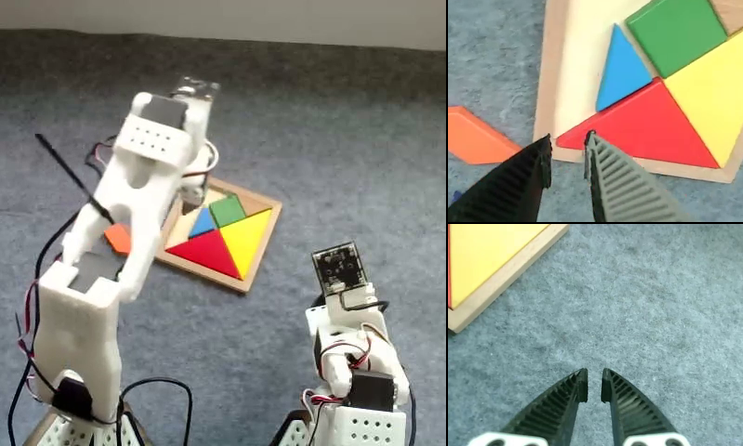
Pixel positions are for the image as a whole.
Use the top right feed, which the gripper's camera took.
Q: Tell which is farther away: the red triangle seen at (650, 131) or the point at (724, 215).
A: The point at (724, 215)
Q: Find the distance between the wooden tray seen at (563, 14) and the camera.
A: 6.1 in
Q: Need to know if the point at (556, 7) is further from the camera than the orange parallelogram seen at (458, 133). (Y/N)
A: N
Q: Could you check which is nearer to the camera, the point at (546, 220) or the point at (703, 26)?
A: The point at (703, 26)
